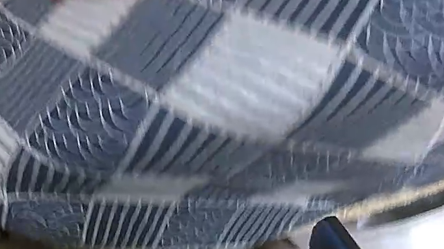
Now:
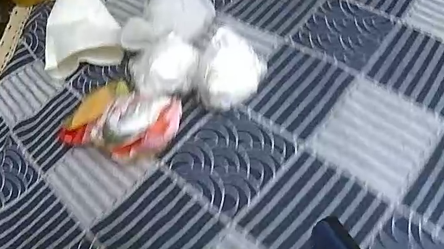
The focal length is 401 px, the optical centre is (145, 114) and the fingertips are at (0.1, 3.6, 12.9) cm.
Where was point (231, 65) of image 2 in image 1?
out of view
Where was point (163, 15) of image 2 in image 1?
out of view
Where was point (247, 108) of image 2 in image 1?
out of view
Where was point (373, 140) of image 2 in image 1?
out of view
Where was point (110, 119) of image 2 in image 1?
out of view
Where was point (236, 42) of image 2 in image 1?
out of view
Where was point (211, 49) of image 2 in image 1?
out of view
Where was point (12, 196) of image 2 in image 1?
[7, 62]
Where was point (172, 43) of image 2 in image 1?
out of view
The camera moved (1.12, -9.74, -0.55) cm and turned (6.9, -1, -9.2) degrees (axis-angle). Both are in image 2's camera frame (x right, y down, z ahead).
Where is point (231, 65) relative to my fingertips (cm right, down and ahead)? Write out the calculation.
Match in image 1: out of view, so can't triangulate
Depth by eye ≈ 27.6 cm
Right of the camera = (x − centre x) × depth / focal length = (231 − 145) × 27.6 / 401 = 5.9 cm
Down from the camera = (y − centre y) × depth / focal length = (65 − 114) × 27.6 / 401 = -3.4 cm
From the fingertips = (right, down, depth) − fingertips = (5.9, -3.4, 27.6) − (0.1, 3.6, 12.9) = (5.8, -7.0, 14.7) cm
If I closed now, would that point be between the fingertips? no
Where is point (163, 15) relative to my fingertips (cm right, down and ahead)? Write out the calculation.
Match in image 1: out of view, so can't triangulate
Depth by eye ≈ 32.4 cm
Right of the camera = (x − centre x) × depth / focal length = (163 − 145) × 32.4 / 401 = 1.5 cm
Down from the camera = (y − centre y) × depth / focal length = (15 − 114) × 32.4 / 401 = -8.0 cm
From the fingertips = (right, down, depth) − fingertips = (1.5, -8.0, 32.4) − (0.1, 3.6, 12.9) = (1.4, -11.6, 19.5) cm
If I closed now, would that point be between the fingertips? no
